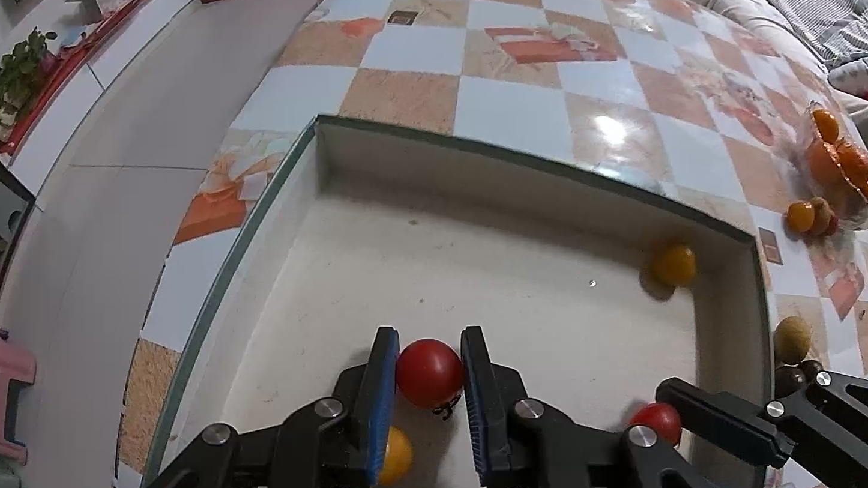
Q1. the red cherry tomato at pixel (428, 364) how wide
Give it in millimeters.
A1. 21

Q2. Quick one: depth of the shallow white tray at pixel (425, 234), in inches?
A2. 6.2

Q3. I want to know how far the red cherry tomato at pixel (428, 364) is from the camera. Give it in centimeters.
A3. 10.6

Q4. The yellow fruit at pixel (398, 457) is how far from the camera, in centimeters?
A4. 9.9

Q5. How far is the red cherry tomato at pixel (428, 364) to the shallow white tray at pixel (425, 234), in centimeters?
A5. 6.5

